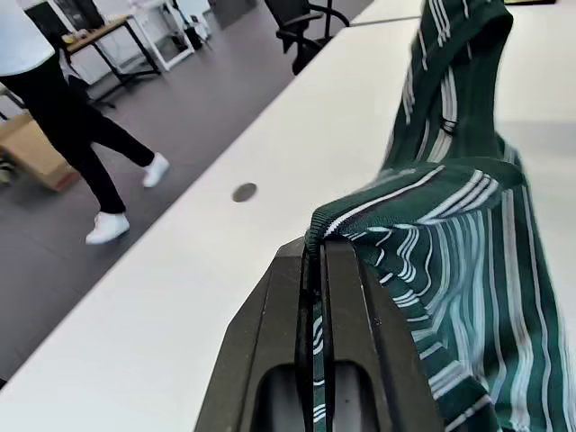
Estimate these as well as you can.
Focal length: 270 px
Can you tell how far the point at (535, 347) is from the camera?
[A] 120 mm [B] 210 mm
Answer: [B]
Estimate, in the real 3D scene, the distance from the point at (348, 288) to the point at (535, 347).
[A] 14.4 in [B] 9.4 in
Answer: [B]
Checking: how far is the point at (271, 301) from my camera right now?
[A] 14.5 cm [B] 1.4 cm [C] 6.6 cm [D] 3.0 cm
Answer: [C]
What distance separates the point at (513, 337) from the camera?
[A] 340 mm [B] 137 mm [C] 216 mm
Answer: [C]
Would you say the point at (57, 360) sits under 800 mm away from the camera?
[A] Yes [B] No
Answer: [A]
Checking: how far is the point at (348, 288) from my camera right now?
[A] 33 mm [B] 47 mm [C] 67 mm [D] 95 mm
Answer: [C]
